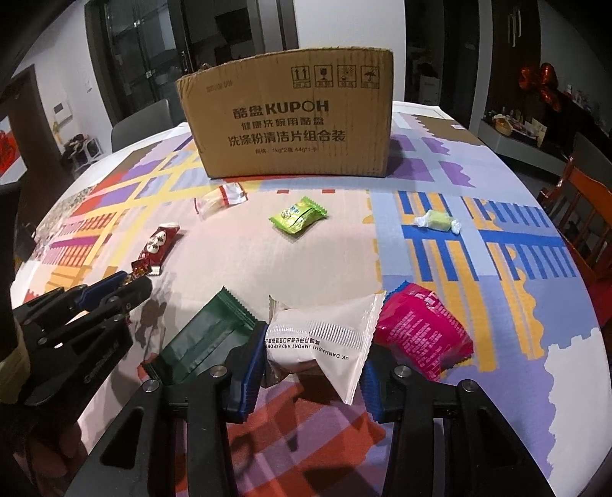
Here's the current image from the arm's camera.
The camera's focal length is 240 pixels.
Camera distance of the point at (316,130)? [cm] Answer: 21.8 cm.
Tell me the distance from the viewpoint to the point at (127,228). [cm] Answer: Roughly 25.6 cm from the viewpoint.
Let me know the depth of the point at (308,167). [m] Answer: Its depth is about 0.259 m.
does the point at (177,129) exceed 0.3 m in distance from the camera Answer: yes
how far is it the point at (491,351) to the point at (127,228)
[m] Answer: 0.423 m or so.
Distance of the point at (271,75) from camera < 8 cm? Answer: no
